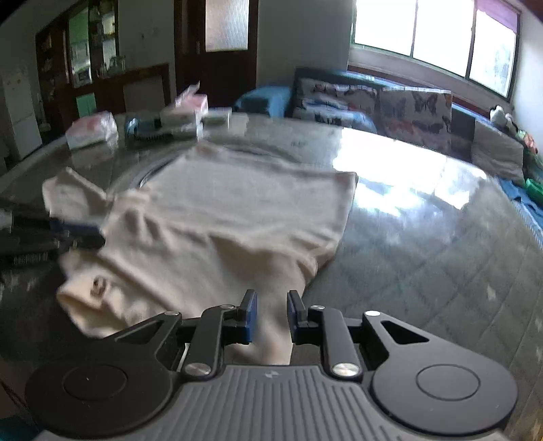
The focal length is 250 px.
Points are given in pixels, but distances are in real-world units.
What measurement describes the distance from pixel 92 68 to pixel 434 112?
389.4cm

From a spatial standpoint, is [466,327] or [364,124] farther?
[364,124]

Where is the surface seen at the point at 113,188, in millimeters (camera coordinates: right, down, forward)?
(-254, -75, 338)

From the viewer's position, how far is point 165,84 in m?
2.10

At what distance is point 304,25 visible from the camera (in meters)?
1.54

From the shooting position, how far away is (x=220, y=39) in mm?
2012

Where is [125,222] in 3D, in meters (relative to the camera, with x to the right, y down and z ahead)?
(-0.172, -0.015, 0.258)

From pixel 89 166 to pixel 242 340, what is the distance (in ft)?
1.66

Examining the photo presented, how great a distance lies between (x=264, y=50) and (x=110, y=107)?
5.577 feet

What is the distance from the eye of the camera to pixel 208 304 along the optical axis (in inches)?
7.68

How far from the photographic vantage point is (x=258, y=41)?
1.71 meters

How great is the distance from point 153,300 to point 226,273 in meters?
0.07

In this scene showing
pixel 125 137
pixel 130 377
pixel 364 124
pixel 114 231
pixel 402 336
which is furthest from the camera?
pixel 364 124

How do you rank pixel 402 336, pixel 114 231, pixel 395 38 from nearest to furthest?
pixel 402 336 → pixel 114 231 → pixel 395 38

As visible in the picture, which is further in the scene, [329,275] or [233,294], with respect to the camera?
[329,275]

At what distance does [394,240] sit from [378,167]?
0.20 meters

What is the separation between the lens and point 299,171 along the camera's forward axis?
0.38m

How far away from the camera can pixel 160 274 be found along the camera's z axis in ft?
0.69

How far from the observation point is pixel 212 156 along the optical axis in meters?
0.41

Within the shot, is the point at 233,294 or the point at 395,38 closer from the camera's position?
the point at 233,294

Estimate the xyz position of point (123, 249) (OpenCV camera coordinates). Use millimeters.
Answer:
(-152, 15, 224)

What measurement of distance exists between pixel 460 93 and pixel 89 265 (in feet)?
10.34

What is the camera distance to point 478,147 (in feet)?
4.82
